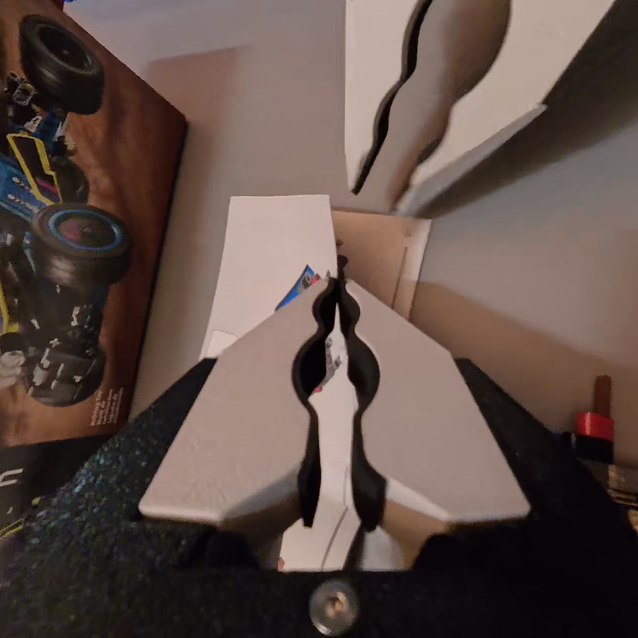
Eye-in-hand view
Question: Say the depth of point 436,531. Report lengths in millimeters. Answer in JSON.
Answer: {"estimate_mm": 63}

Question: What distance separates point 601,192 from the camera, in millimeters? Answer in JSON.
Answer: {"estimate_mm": 159}

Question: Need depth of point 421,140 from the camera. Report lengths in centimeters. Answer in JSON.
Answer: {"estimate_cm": 19.4}

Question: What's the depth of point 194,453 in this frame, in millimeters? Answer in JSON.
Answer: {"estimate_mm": 74}

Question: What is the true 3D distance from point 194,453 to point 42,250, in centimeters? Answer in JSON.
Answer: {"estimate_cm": 15.8}

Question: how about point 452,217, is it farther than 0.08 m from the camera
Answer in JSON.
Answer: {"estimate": true}

